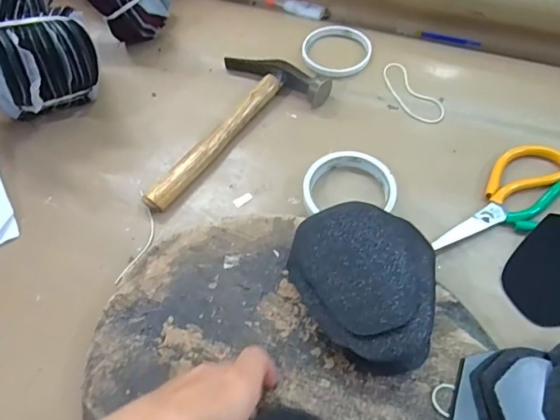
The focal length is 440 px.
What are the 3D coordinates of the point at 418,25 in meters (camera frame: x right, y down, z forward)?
(0.180, -0.240, 0.570)

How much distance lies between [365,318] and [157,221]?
229mm

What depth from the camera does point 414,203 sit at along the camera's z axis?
43.5cm

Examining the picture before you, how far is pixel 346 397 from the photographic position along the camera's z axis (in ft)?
1.10

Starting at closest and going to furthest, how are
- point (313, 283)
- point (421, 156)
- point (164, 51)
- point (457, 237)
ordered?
point (313, 283) < point (457, 237) < point (421, 156) < point (164, 51)

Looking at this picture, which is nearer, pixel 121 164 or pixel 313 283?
pixel 313 283

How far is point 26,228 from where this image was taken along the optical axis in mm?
440

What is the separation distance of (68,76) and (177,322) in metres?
0.28

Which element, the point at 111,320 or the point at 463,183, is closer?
the point at 111,320

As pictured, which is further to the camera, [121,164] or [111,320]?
[121,164]

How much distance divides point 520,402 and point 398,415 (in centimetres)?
8.4

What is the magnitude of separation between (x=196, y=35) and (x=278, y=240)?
1.082ft

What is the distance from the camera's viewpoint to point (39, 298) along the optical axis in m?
0.40

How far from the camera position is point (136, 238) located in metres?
0.43

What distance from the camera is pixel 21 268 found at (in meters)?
0.42

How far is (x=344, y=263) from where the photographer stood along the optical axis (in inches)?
13.83

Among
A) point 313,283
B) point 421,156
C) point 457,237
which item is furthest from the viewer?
point 421,156

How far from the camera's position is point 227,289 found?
1.257 ft

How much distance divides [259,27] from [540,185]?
1.316 feet

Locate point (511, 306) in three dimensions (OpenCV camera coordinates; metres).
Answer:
(0.198, 0.082, 0.375)

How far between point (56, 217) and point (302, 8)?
1.350 ft

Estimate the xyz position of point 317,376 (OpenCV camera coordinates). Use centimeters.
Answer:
(3.0, 13.1, 34.3)

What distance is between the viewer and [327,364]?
348 mm
